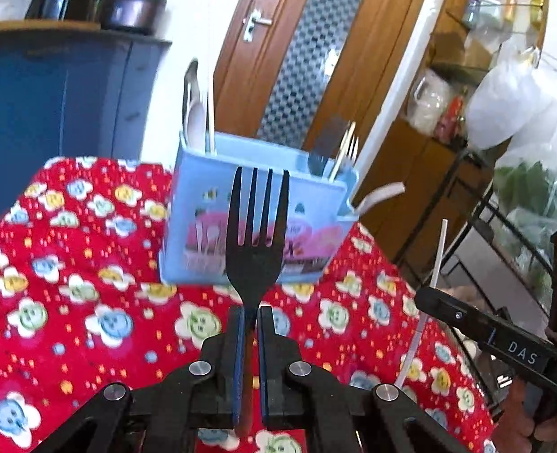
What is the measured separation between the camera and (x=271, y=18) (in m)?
1.056

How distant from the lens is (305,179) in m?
0.224

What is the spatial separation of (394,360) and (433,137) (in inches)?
41.58

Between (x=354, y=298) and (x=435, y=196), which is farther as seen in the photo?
(x=435, y=196)

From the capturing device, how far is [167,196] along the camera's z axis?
15.05 inches

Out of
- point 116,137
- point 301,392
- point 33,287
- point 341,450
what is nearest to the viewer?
point 341,450

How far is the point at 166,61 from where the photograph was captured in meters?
1.138

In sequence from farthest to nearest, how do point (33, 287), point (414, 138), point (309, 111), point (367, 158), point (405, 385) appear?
point (367, 158) > point (309, 111) > point (414, 138) > point (405, 385) > point (33, 287)

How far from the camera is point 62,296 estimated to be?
0.179 metres

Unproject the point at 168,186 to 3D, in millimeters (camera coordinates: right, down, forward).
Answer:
(-167, -64, 400)

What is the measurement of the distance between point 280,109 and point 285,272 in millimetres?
1225

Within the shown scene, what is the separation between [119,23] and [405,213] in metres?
1.390

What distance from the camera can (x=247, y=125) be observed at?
1.356 m

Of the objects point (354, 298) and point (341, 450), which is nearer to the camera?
point (341, 450)

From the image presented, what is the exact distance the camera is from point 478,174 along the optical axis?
716mm

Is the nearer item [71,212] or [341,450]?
[341,450]

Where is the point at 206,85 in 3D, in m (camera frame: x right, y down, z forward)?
(-0.059, -0.123, 0.213)

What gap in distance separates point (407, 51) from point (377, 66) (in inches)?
8.72

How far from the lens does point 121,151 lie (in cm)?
109.5

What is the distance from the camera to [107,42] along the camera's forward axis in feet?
1.961

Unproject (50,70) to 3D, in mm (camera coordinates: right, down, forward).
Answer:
(-517, -382, 406)

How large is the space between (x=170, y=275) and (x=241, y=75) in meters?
1.240

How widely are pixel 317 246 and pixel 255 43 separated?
4.052 feet
